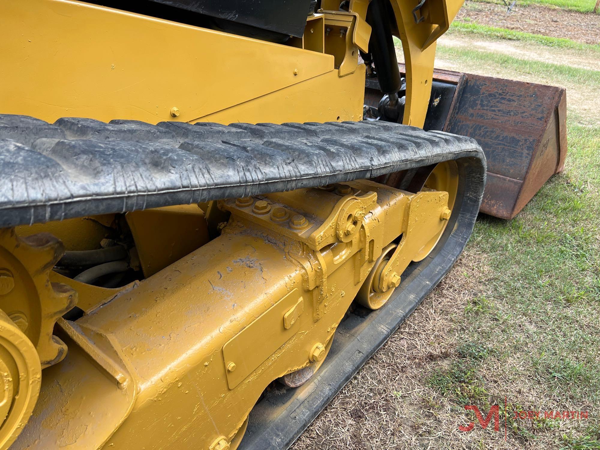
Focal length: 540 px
1. Can you see whether point column 574, row 330 or the yellow bogie wheel near column 440, row 183 is farther from the camera?
yellow bogie wheel near column 440, row 183
2. How far away does the rusty steel bucket sit from the point where this was shot? Answer in m. Leave out the unit.
2.7
3. how far apart the yellow bogie wheel near column 440, row 183 and the rusty steel bucket near column 499, row 130
Answer in m. Leave out the unit.
0.5
4. Point column 311, row 282 and point column 574, row 330: distance? Answer in m. Leave out the unit.
1.2
